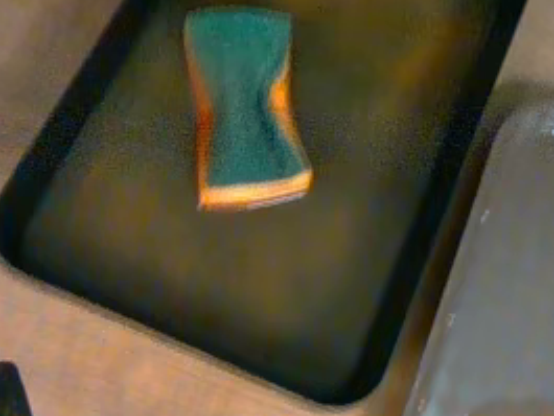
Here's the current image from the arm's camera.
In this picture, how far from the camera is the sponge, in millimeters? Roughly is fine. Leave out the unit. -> 333
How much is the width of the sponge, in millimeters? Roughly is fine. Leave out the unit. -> 46
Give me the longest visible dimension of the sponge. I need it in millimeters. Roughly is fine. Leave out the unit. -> 100
